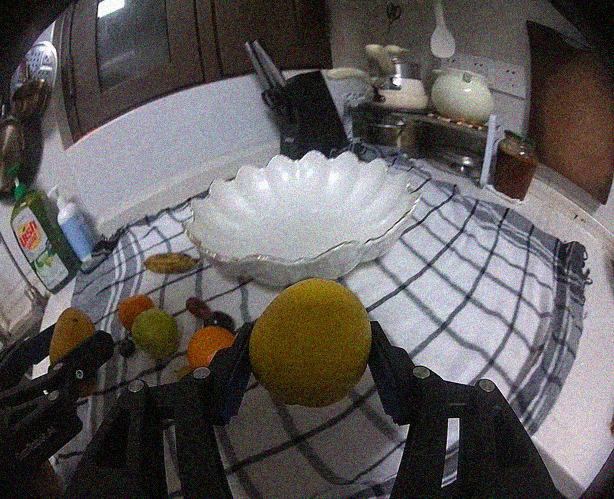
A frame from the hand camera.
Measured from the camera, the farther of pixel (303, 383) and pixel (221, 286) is pixel (221, 286).
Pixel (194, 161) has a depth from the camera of 469 mm.
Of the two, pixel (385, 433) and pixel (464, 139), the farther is pixel (464, 139).
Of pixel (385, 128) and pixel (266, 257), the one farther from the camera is pixel (385, 128).
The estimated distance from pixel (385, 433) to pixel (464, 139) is 706 mm.
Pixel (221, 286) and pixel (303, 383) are 205 mm apart.
